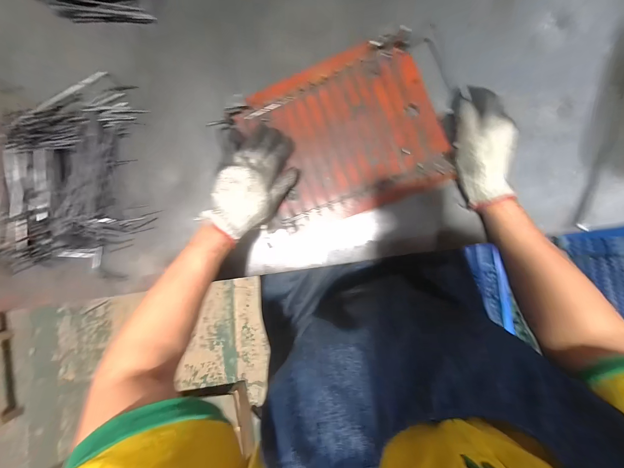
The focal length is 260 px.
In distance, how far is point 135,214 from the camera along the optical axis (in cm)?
47.5

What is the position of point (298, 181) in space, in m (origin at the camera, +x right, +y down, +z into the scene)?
(-0.021, -0.081, 0.410)

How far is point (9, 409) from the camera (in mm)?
1317

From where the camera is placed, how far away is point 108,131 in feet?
1.552

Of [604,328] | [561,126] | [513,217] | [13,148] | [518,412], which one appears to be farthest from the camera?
[13,148]

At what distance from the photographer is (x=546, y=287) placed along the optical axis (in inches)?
11.63

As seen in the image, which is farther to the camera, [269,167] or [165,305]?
[269,167]

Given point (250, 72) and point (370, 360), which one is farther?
point (250, 72)

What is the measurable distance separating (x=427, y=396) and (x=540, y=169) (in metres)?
0.383

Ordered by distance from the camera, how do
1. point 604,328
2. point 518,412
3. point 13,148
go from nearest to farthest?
1. point 518,412
2. point 604,328
3. point 13,148

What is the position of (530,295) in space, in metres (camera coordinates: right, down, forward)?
(0.259, 0.073, 0.312)

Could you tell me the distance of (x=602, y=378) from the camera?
0.232 meters

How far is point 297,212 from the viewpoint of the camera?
0.414 metres

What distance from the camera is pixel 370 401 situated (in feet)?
0.644

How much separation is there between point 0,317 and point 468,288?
2.036 m

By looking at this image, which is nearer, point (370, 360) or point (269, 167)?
point (370, 360)

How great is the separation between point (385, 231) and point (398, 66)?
0.819 feet

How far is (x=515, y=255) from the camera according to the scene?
323 mm

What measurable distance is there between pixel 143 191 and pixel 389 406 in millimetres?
493

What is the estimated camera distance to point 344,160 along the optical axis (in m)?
0.405

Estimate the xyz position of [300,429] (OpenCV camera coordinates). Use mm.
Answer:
(-8, 142, 191)

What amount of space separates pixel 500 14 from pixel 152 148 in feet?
1.999

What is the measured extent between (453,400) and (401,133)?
0.341 meters
